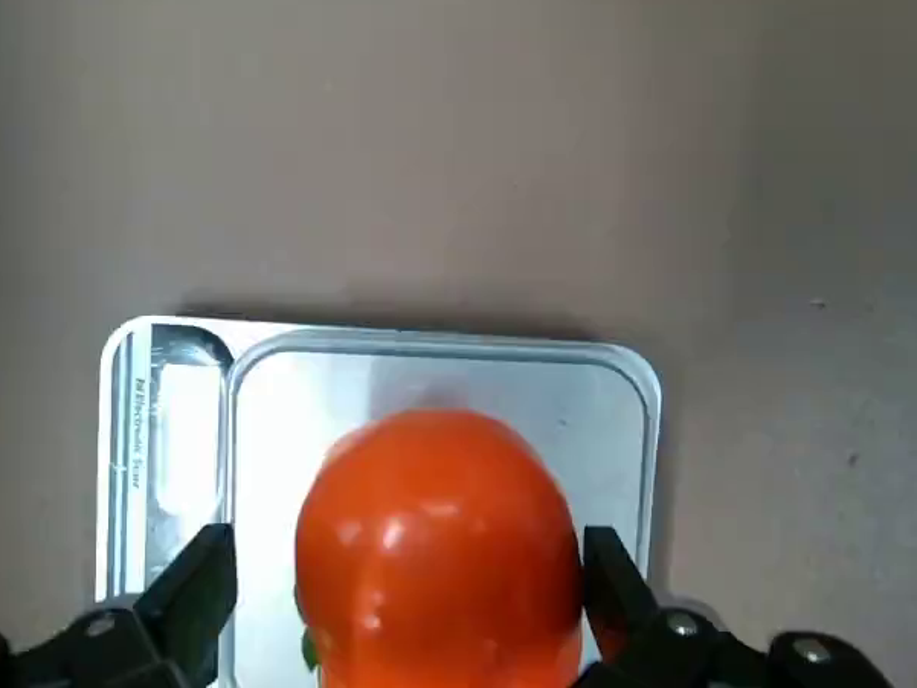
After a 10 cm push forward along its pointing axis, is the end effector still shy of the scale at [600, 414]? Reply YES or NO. NO
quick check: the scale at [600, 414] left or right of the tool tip Should be right.
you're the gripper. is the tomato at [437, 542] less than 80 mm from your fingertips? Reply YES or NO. YES
